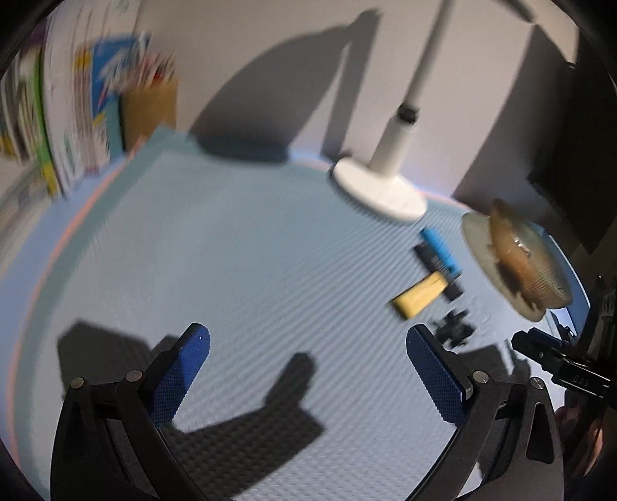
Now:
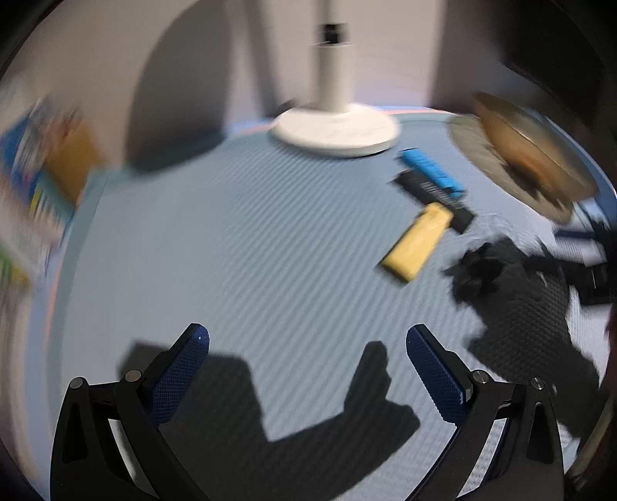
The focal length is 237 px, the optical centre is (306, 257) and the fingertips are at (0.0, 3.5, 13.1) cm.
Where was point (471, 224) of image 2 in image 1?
[457, 298]
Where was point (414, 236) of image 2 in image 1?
[418, 291]
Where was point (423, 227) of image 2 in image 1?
[426, 287]
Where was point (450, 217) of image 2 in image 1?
[445, 286]
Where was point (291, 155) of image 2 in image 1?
[342, 200]
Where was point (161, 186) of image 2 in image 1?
[222, 173]
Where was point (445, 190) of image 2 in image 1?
[446, 266]
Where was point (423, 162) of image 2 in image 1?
[436, 241]
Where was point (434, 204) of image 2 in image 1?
[437, 273]
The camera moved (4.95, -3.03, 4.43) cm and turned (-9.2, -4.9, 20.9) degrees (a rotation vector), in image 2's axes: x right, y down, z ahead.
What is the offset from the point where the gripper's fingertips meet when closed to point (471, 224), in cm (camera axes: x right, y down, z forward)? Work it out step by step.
Match in image 1: (457, 298)
Lens distortion: significant, but it mostly cancels in the depth
Without the rotation = (457, 298) rotated by (9.2, 4.9, -20.9) degrees = (486, 198)
Shift in y = 198 - 224 = -26 px
Pixels from centre = 198 - 257 = -59 px
Depth = (focal length * move down - pixels from centre * move ahead) / shift = (237 * (-3.03) - (-59) * 4.43) / (-26) = (-718.11 - (-261.37)) / (-26) = -456.74 / (-26) = 17.6 cm
Right of the camera ~ 15.1 cm
Down from the camera ~ -2.9 cm
Offset = (right, down, depth) - fingertips = (15.1, -2.9, 17.6) - (0.0, 3.5, 13.1) = (15.1, -6.4, 4.5) cm
If I closed now, would that point be between the fingertips? no
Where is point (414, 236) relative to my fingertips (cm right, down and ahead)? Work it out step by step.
Match in image 1: (418, 291)
Lens distortion: small
Without the rotation = (418, 291) rotated by (9.2, 4.9, -20.9) degrees = (442, 206)
Shift in y = 206 - 236 = -30 px
Pixels from centre = 206 - 257 = -51 px
Depth = (focal length * move down - pixels from centre * move ahead) / shift = (237 * (-3.03) - (-51) * 4.43) / (-30) = (-718.11 - (-225.93)) / (-30) = -492.18 / (-30) = 16.4 cm
Right of the camera ~ 8.1 cm
Down from the camera ~ -1.6 cm
Offset = (right, down, depth) - fingertips = (8.1, -1.6, 16.4) - (0.0, 3.5, 13.1) = (8.1, -5.1, 3.3) cm
If I closed now, would that point be between the fingertips? no
